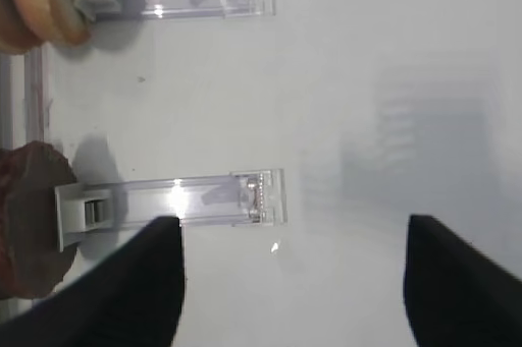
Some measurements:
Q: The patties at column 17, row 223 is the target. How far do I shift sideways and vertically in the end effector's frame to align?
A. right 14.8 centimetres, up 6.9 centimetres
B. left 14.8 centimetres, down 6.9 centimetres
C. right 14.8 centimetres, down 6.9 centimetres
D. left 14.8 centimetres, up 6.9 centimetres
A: B.
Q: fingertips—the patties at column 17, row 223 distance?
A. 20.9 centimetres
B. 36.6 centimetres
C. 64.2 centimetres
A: A.
